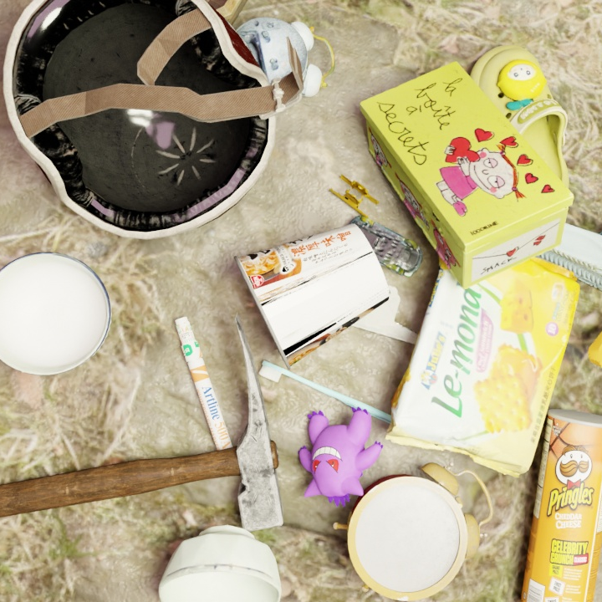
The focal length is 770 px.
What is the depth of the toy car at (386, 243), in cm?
83.1
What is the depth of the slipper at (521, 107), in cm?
84.1
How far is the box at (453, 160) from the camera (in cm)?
77.6
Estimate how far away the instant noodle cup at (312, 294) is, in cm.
76.6
